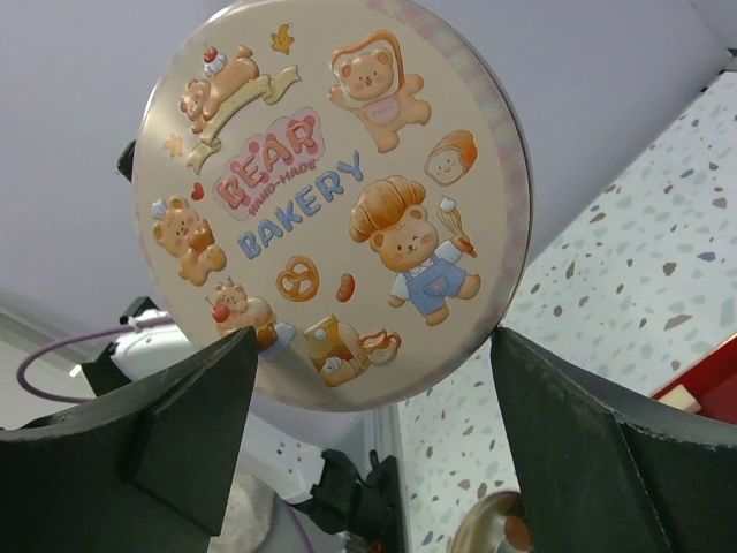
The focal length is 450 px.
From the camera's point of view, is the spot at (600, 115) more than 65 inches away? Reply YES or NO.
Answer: NO
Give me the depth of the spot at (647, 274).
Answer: Estimated at 20.4 inches.
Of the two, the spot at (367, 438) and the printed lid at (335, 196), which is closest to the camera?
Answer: It's the printed lid at (335, 196).
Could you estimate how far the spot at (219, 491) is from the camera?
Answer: It's roughly 4.5 inches from the lens.
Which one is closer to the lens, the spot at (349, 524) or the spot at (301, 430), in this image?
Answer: The spot at (349, 524) is closest.
